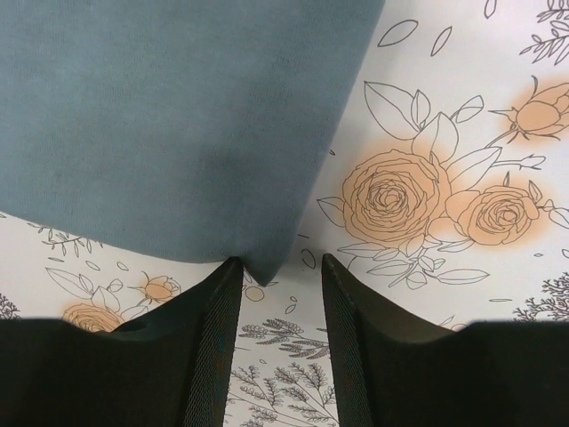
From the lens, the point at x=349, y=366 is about 8 cm away.
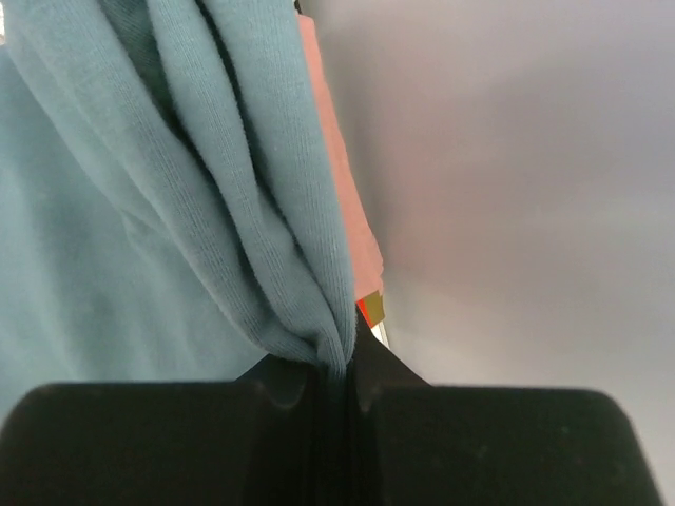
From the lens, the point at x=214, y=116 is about 8 cm away.
